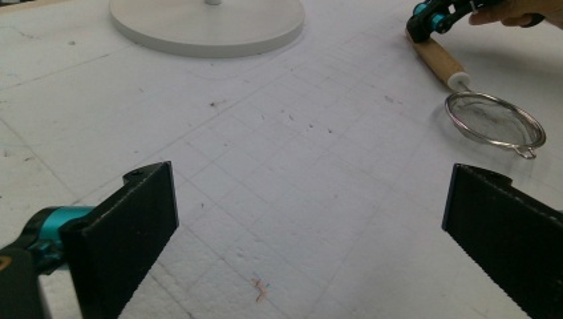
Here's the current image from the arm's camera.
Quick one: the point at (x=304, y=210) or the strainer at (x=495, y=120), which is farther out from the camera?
the strainer at (x=495, y=120)
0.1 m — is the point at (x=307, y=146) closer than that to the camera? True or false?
false
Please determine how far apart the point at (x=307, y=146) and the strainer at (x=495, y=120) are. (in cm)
17.8 cm
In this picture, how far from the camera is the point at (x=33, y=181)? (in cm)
15.6 cm
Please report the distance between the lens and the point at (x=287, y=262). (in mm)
141 mm
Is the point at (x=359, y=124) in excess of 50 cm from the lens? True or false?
false
